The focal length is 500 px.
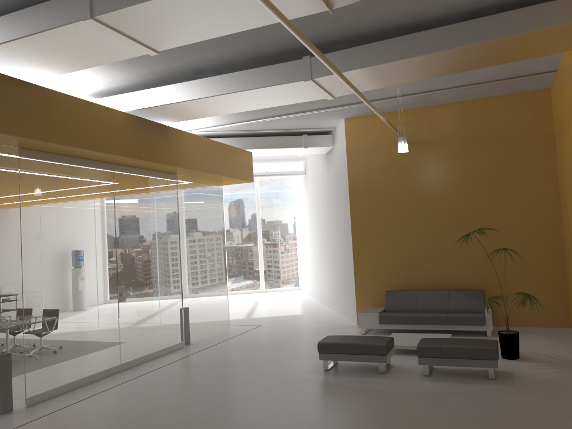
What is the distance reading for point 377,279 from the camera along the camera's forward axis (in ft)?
34.5

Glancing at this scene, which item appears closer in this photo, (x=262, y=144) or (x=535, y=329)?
(x=535, y=329)

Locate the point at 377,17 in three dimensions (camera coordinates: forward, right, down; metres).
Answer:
(5.92, 1.10, -2.35)

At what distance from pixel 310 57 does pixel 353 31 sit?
2.13 ft

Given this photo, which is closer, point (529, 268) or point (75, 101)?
point (75, 101)

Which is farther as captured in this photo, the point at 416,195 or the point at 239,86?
the point at 416,195

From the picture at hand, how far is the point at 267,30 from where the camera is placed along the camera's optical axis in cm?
611

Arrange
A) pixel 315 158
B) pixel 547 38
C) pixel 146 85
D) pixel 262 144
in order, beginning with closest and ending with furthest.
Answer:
pixel 547 38 < pixel 146 85 < pixel 262 144 < pixel 315 158

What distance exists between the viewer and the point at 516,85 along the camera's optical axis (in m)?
9.07

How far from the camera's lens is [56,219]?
22.4 ft

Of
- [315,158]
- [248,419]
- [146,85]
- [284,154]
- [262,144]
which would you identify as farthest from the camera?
[315,158]

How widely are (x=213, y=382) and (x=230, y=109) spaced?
4.13 metres

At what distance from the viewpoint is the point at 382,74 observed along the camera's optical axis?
657cm

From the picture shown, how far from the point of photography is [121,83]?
776 centimetres

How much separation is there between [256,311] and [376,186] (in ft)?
17.0

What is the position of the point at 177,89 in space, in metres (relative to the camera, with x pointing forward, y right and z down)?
(7.37, -1.61, -1.87)

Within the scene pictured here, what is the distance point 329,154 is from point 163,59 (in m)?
6.39

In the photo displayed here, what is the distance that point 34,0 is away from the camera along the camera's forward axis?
5.07 metres

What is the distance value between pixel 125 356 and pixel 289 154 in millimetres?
6724

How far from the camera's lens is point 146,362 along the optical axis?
8.30 meters

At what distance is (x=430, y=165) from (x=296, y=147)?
10.8ft

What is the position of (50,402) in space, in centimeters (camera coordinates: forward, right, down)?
(636, -302, 241)

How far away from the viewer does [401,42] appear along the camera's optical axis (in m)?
6.10
